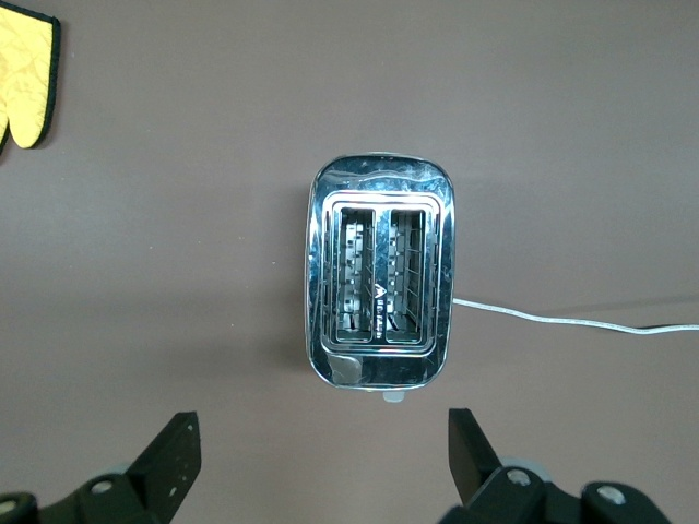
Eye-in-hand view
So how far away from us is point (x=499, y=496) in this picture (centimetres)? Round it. 10 cm, roughly.
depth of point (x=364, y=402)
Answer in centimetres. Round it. Estimated at 63 cm.
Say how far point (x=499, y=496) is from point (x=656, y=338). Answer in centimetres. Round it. Close to 68 cm.
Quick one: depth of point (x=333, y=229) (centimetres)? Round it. About 44 cm from the camera.
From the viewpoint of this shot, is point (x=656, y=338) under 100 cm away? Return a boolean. true
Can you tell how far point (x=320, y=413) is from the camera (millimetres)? Somewhere near 630 mm.
